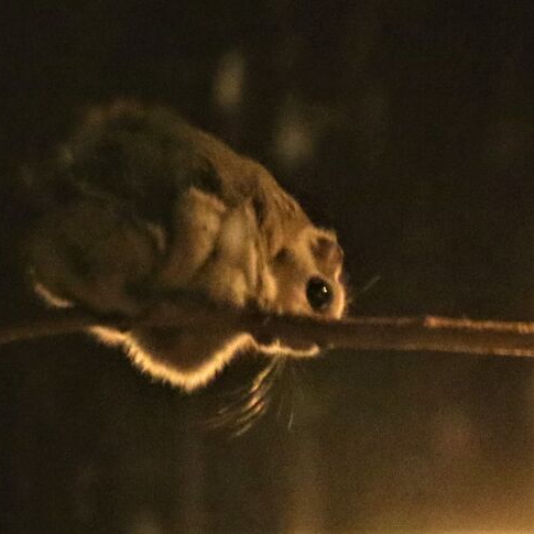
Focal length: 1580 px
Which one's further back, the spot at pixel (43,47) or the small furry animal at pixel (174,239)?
It would be the spot at pixel (43,47).

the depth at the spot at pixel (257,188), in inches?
It's 24.8 in away.

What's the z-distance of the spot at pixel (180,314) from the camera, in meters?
Around 0.569 m.

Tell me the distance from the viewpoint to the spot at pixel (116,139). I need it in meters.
It's 0.619 m away.

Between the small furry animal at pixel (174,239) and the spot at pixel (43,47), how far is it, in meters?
Straight line: 0.288 m.

